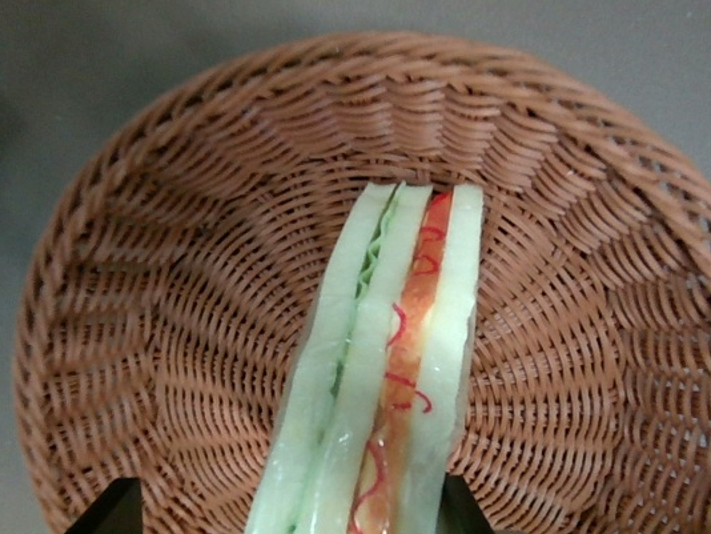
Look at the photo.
Quick one: depth of the round reddish-brown wicker basket seen at [144, 289]? Tell me briefly.

About 23 cm.

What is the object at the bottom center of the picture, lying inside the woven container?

It is a wrapped sandwich with white bread and colorful fillings.

Compute the depth of point [326, 402] in camera coordinates. Tell me briefly.

Its depth is about 15 cm.

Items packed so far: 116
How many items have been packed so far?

116 items

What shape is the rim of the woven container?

The rim is round.

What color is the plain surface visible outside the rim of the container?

Grey

